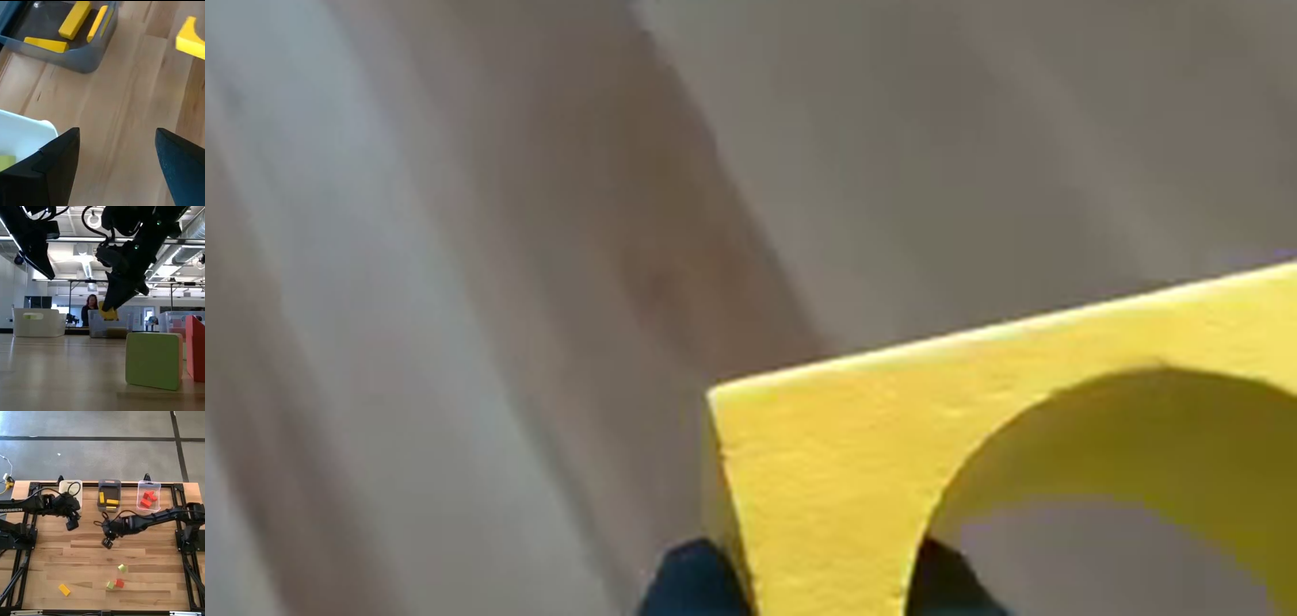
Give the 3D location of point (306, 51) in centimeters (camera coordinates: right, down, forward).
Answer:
(-7.2, -4.1, 20.0)

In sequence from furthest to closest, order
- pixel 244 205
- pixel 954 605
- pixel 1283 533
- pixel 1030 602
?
pixel 244 205
pixel 1030 602
pixel 1283 533
pixel 954 605

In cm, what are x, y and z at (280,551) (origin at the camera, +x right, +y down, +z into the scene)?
(-7.0, 3.6, 17.8)

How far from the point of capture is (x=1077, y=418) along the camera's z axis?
0.103m

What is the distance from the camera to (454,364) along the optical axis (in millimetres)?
185

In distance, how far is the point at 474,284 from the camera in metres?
0.188

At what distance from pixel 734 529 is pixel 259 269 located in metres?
0.124

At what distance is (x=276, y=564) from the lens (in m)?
0.178

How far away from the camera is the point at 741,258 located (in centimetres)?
18.7

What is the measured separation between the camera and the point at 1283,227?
0.608ft

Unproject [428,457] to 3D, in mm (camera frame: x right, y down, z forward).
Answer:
(-48, 22, 181)

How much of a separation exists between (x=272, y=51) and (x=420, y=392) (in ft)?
0.208

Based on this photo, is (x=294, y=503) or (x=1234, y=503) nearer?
(x=1234, y=503)

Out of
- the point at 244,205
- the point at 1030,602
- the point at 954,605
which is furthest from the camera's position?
the point at 244,205

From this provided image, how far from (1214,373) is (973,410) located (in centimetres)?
1.9

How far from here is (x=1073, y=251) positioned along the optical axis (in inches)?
7.31

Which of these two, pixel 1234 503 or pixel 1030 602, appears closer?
pixel 1234 503

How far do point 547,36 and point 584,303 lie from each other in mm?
45

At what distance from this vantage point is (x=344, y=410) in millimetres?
183

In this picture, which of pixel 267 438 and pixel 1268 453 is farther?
pixel 267 438

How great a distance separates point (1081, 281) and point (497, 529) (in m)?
0.093

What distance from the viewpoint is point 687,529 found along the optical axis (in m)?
0.177
